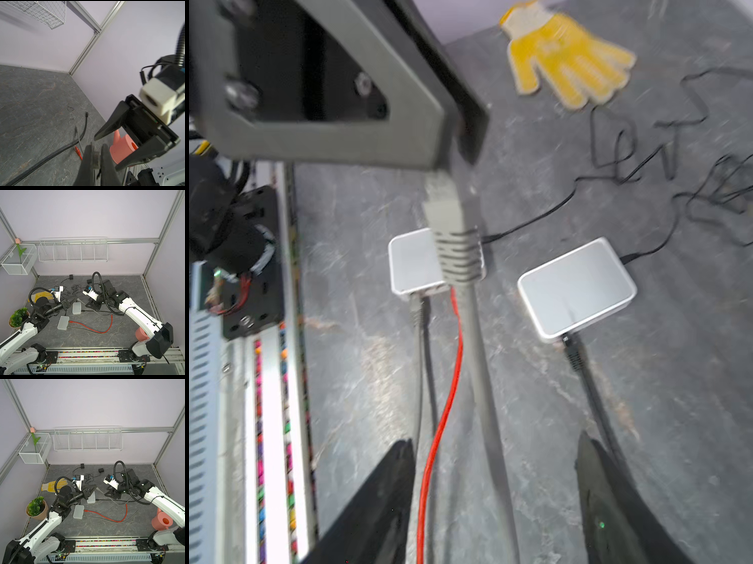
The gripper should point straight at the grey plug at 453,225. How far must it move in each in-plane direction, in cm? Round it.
Left 1 centimetre / up 6 centimetres.
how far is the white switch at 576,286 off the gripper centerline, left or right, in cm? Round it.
Right 9 centimetres.
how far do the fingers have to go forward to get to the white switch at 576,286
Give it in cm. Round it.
Around 24 centimetres.
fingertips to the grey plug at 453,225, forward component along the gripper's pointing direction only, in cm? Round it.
Around 2 centimetres.
